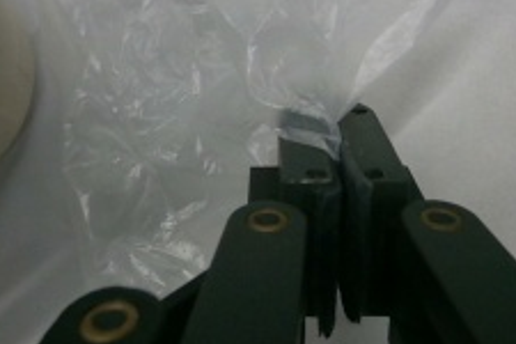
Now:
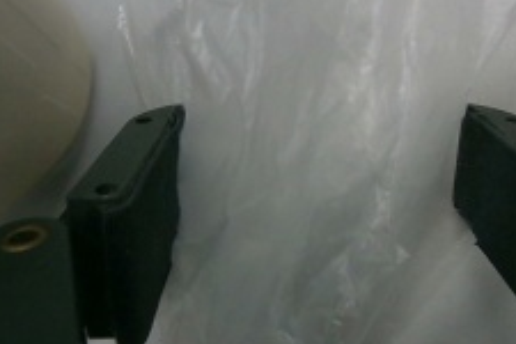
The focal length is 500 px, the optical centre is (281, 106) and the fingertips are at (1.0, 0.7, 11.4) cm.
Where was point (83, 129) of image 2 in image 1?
[23, 133]
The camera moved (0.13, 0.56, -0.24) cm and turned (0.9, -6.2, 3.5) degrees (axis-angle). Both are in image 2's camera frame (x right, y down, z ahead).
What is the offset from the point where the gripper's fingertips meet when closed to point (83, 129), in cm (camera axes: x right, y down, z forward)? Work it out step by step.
Same point in image 1: (23, 133)
Lens distortion: small
Corrected for the turn = (23, 133) rotated by (-0.9, 6.2, -3.5) degrees = (90, 153)
Parallax in y = 153 - 129 = 24 px
Pixels from centre = 153 - 106 = 47 px
Depth = (focal length * move down - pixels from centre * move ahead) / parallax = (500 * 0.56 - 47 * (-0.24)) / 24 = (280 - (-11.28)) / 24 = 291.28 / 24 = 12.1 cm
Right of the camera = (x - centre x) * depth / focal length = (83 - 281) * 12.1 / 500 = -4.8 cm
Down from the camera = (y - centre y) * depth / focal length = (129 - 106) * 12.1 / 500 = 0.6 cm
From the fingertips = (right, down, depth) - fingertips = (-4.8, 0.6, 12.1) - (1.0, 0.7, 11.4) = (-5.8, -0.1, 0.7) cm
Between the fingers? no
